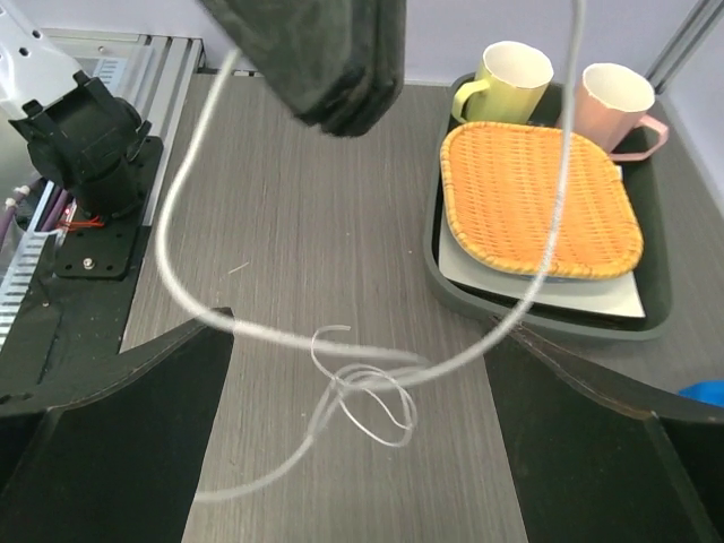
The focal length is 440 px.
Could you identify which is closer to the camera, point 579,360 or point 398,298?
point 579,360

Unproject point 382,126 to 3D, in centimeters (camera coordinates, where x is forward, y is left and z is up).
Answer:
(59.4, -2.6, 19.4)

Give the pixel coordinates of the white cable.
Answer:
(181, 290)

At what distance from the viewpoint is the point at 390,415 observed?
0.404 meters

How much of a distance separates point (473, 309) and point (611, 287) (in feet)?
0.505

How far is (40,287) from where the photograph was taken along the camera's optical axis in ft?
1.421

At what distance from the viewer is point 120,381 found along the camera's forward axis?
3.36 inches

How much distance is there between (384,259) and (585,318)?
213 millimetres

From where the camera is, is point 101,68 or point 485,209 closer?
point 485,209

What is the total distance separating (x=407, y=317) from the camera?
45.5cm

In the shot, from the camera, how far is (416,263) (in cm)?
49.0

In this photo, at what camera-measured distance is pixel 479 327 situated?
0.456 m

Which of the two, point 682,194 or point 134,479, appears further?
point 682,194

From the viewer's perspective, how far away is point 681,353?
459mm

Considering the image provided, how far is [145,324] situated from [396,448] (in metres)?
0.266

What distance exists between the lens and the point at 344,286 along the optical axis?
46.7 cm

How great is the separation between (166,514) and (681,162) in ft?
2.429

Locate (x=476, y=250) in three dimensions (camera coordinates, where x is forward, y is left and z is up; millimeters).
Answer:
(403, -103, 19)
